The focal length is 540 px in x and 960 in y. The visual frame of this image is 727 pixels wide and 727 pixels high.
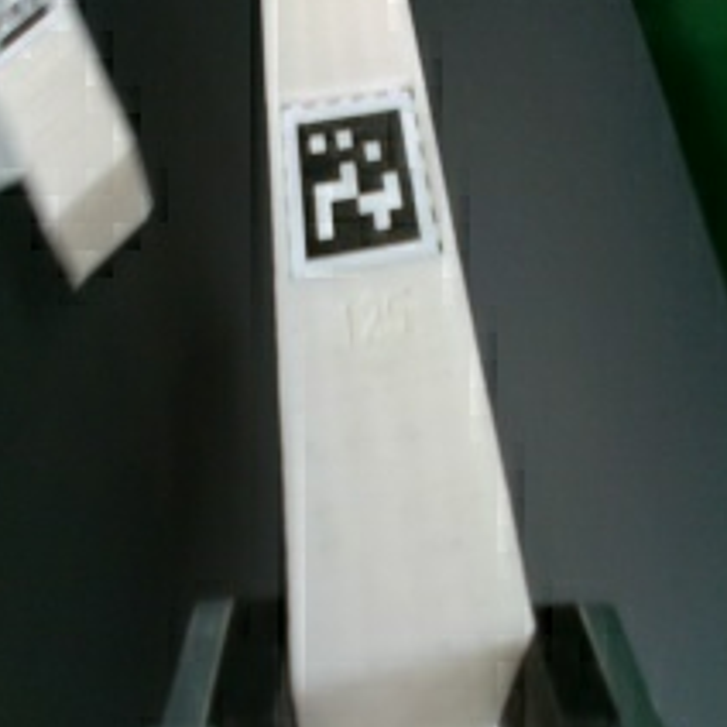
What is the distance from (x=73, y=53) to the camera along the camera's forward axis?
0.183 meters

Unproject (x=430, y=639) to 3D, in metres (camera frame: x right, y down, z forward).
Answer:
(0.009, 0.021, 0.074)

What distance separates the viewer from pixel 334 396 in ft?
0.280

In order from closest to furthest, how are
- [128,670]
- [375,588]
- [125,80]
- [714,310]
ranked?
[375,588]
[128,670]
[125,80]
[714,310]

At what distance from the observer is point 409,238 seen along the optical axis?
0.096m

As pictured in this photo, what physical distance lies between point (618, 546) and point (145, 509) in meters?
0.183

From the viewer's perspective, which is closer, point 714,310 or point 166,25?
point 166,25

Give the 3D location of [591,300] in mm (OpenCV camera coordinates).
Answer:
(100, -16, 238)

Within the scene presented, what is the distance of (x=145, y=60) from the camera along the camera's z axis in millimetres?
220

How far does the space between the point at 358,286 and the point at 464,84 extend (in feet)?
0.563

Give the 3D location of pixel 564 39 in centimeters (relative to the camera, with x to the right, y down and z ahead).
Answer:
(9.6, -8.7, 25.8)

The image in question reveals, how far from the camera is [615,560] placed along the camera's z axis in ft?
0.721

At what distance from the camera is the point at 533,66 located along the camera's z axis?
0.829 feet

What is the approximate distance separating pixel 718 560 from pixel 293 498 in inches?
8.66

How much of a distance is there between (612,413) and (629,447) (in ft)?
0.035

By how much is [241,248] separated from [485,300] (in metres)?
0.101

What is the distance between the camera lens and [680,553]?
225 millimetres

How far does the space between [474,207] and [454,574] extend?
0.171 m

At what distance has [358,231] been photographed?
0.315 ft

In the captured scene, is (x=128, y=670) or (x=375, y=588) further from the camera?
(x=128, y=670)

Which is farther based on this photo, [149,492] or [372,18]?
[149,492]

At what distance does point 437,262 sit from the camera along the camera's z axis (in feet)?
0.309

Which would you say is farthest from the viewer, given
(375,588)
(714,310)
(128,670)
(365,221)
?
(714,310)
